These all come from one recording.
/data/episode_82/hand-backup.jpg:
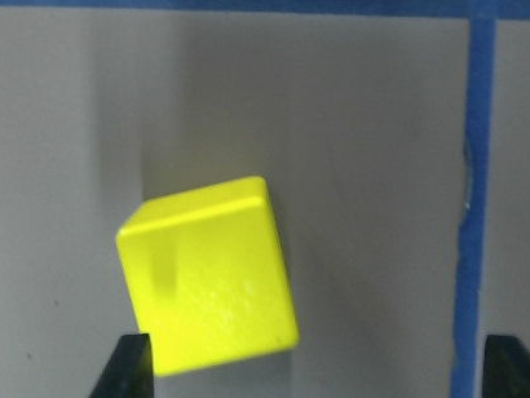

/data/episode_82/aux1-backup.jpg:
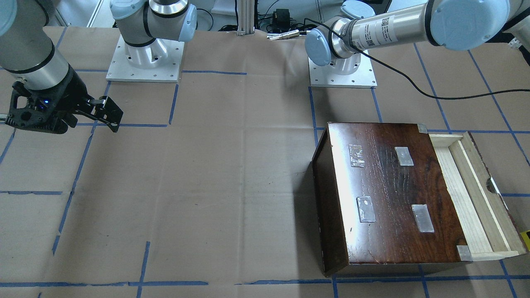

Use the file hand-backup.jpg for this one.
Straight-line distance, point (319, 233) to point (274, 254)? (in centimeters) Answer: 5.2
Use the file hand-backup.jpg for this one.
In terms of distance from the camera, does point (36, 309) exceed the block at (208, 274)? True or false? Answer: true
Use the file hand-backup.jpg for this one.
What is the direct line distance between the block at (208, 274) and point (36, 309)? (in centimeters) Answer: 9.1
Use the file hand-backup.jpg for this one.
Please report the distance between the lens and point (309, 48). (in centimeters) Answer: 22.2
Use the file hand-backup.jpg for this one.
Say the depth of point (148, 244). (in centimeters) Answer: 18.5
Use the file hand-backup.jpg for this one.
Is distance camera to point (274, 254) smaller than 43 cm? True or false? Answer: true
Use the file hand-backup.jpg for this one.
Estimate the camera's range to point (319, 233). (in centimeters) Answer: 23.5
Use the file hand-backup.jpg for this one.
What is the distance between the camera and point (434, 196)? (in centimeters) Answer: 23.3
